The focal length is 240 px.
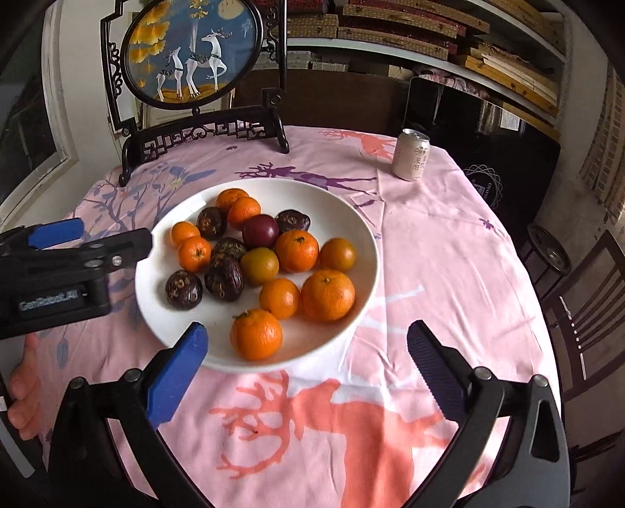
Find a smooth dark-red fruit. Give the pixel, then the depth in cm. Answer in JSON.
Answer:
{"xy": [258, 231], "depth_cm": 23.0}

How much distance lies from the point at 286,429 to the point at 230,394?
0.053 metres

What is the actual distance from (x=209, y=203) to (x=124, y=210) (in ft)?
0.643

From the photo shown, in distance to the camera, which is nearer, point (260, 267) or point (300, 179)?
point (260, 267)

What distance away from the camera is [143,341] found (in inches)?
7.20

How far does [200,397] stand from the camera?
0.157 m

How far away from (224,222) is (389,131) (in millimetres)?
1010

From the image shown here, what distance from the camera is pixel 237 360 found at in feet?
0.544

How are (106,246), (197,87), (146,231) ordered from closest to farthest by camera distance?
(106,246) < (146,231) < (197,87)

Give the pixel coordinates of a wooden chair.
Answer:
(586, 305)

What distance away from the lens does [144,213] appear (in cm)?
31.7

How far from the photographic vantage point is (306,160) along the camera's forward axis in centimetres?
43.4

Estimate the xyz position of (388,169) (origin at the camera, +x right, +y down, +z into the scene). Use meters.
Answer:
(0.153, -0.166, 0.432)

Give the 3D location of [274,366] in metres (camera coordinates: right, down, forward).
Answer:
(-0.024, 0.077, 0.152)

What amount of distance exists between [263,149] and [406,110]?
30.40 inches

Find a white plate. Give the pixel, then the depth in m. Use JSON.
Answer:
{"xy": [164, 313], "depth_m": 0.188}

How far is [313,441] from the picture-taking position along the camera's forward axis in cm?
14.0

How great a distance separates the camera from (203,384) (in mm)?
166

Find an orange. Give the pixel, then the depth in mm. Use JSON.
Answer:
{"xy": [256, 339], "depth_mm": 159}

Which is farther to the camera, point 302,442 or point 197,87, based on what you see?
point 197,87

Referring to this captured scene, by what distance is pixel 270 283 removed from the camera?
0.646 ft
